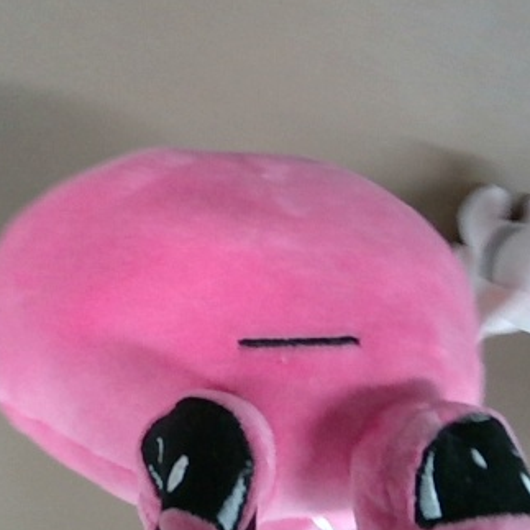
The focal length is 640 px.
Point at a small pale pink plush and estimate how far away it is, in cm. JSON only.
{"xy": [233, 335], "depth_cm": 17.5}
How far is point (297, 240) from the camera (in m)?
0.189
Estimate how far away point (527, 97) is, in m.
0.518
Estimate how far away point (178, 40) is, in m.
0.473
